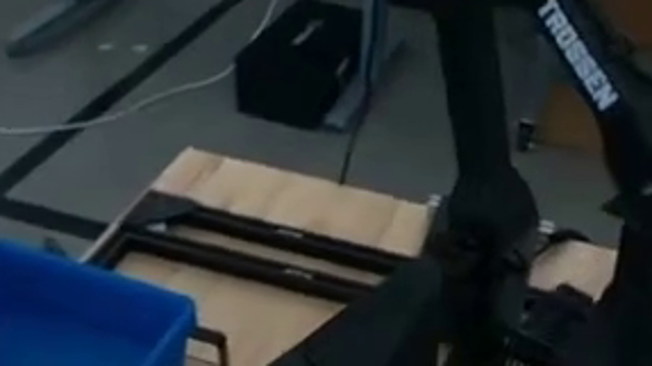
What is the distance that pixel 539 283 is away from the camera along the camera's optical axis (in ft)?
2.68

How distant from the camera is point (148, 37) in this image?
315.9cm

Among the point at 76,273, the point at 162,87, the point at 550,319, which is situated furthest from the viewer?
the point at 162,87

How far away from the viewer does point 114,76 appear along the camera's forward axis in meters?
2.92

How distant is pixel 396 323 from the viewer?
81mm

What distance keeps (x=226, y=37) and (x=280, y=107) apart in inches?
26.17

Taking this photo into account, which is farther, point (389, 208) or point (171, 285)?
point (389, 208)

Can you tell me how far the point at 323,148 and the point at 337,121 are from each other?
5.52 inches

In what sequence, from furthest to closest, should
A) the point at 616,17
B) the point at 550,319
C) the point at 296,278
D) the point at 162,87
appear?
the point at 162,87 → the point at 616,17 → the point at 296,278 → the point at 550,319

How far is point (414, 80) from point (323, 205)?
208.8cm

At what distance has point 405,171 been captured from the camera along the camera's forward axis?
2.46 meters

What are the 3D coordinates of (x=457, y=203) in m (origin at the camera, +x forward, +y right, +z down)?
(0.671, 0.122, 0.019)

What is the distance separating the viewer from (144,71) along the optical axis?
2945mm

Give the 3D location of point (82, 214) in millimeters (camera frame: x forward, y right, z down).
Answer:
(2300, -673, 89)

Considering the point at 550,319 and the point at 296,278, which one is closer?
the point at 550,319

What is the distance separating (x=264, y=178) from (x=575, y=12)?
1.755ft

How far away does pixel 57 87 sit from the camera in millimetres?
2840

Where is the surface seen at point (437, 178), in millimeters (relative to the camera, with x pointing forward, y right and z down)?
(2444, 374, -15)

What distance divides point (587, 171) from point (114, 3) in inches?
84.29

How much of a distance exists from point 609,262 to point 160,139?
1.97 metres

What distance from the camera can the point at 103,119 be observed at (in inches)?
105.78

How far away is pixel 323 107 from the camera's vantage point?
8.670 ft

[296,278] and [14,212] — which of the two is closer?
[296,278]
